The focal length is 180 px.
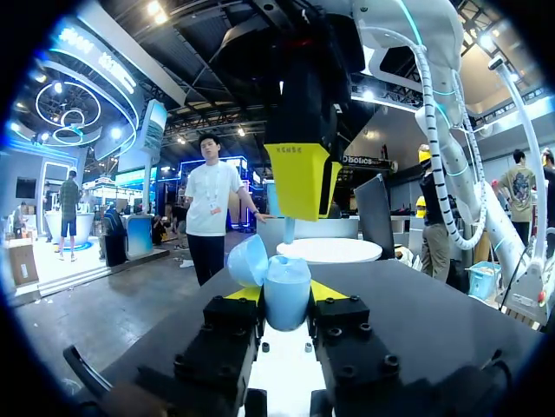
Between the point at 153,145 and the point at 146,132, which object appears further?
the point at 153,145

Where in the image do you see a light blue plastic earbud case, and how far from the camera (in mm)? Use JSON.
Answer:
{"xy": [286, 306], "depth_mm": 88}

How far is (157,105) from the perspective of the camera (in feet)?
7.647

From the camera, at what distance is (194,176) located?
51.17 inches

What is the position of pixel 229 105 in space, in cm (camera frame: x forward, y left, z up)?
(441.0, 161.6, 305.9)

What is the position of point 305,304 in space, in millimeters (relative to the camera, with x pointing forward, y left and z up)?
(92, -11, -51)

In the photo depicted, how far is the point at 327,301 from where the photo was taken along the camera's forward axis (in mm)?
82

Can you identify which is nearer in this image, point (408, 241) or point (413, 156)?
point (408, 241)

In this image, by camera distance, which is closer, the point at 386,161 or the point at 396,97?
the point at 396,97

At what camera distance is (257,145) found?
18.944 feet

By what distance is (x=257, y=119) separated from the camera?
4821 millimetres

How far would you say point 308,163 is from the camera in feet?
0.245

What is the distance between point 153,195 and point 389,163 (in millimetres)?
7257

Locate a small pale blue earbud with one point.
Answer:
(288, 231)

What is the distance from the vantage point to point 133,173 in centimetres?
392.5

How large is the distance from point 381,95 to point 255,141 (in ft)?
13.655

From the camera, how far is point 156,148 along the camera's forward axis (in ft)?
8.748

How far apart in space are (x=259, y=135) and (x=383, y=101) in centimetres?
399.7

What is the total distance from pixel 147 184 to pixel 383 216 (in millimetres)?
3639
